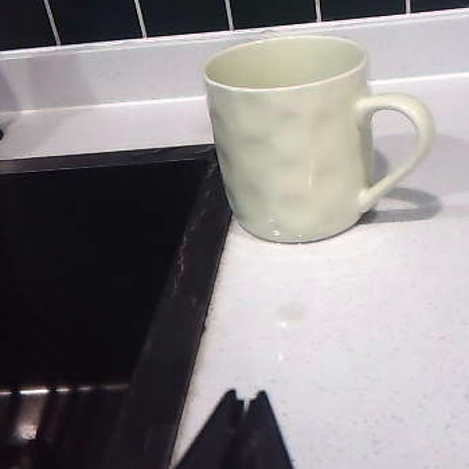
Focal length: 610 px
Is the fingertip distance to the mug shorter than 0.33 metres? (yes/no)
yes

